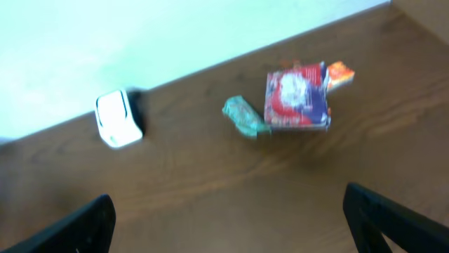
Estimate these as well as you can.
1. From the jaws, how far left or right is the green packet at 237,109?
right by 3.0 cm
2. Is the green packet at 237,109 still farther away than 30 cm along the line the tool tip is pointing? Answer yes or no.
yes
